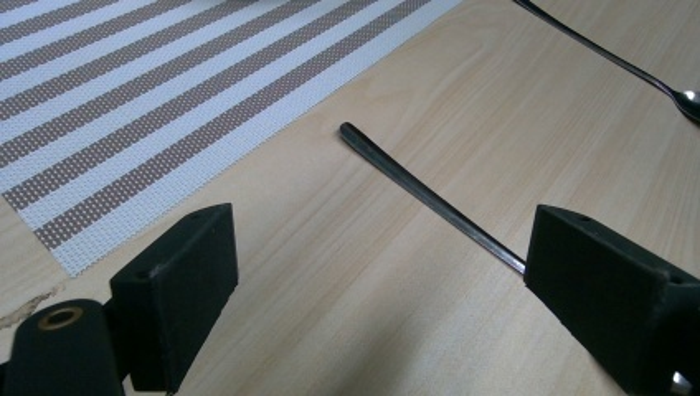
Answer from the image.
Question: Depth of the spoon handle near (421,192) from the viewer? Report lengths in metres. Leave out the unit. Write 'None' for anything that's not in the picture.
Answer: 0.169

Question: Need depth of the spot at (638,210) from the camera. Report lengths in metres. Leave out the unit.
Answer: 0.185

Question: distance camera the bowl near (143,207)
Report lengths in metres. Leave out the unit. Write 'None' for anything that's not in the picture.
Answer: None

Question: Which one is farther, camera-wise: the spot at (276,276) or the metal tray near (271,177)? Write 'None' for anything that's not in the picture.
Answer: None

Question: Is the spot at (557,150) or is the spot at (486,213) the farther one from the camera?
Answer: spot at (557,150)

